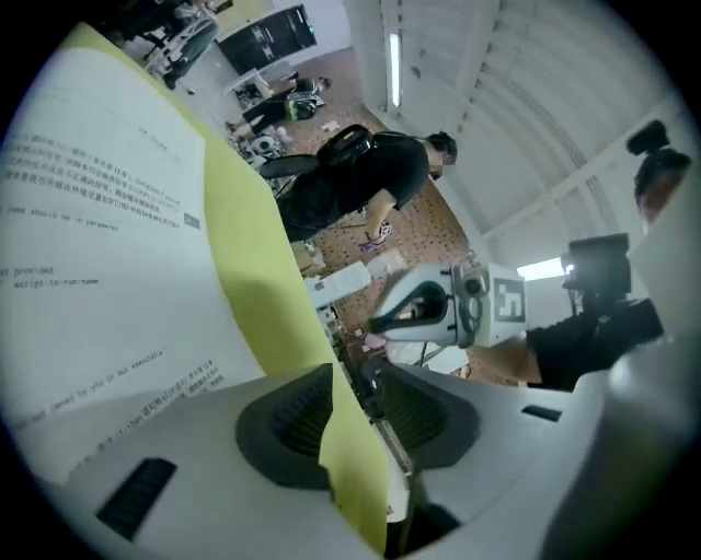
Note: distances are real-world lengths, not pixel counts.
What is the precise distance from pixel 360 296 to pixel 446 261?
1283 millimetres

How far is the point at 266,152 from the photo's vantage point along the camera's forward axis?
2311 millimetres

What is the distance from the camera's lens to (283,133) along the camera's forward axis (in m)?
2.486

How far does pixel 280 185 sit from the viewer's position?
2546 mm

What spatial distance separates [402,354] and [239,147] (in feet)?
11.684

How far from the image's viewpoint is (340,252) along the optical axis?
235.7 centimetres

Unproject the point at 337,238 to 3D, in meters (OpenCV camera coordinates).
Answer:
(-0.214, -0.611, 2.365)

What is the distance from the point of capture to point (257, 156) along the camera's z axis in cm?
137.4

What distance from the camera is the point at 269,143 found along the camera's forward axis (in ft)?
7.269

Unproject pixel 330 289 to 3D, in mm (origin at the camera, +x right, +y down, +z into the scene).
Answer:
(-273, 105, 2004)

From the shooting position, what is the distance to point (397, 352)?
1.989 metres

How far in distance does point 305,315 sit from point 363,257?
7.030 feet

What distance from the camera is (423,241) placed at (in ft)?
7.122

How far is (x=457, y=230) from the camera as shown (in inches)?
82.84

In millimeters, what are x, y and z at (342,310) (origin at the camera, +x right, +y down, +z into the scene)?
(-147, 418, 2327)

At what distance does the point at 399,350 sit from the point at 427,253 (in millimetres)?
1359

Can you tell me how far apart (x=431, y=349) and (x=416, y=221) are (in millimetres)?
1705

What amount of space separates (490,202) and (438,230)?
0.843 metres
